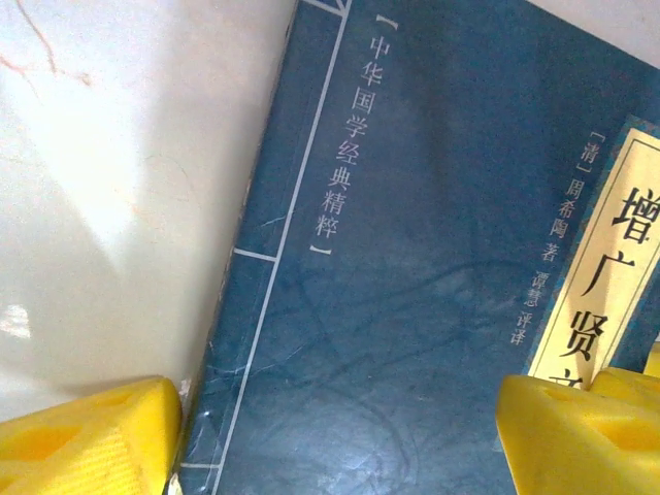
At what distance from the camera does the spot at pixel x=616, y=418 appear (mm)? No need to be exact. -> Roughly 70mm.
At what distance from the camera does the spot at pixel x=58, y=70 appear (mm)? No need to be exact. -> Roughly 72mm.
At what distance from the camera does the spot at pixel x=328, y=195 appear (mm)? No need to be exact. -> Roughly 85mm.
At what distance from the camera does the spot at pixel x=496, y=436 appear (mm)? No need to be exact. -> Roughly 114mm.
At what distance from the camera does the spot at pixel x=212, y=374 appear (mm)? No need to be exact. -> Roughly 85mm.
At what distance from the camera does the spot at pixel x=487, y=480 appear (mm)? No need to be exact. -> Roughly 117mm.
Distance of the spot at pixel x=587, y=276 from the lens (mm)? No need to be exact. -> About 110mm from the camera.
